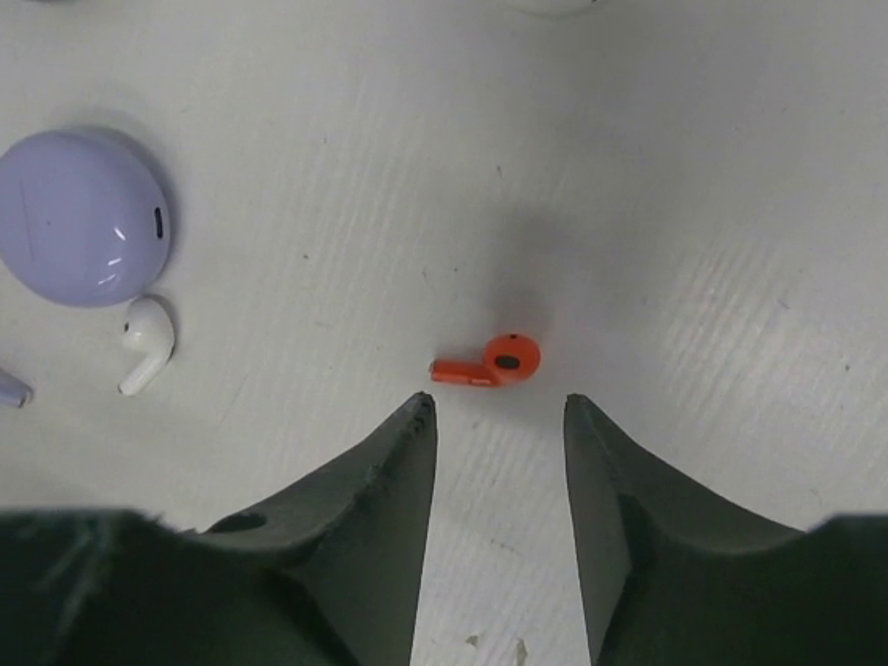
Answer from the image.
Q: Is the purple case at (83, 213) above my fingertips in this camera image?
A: Yes.
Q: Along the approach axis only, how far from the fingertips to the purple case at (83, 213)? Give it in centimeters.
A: Around 4.9 cm to go.
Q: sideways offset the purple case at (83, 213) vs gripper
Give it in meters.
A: About 0.113 m left, I think.
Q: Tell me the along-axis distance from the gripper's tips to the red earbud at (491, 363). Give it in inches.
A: 0.7 in more.
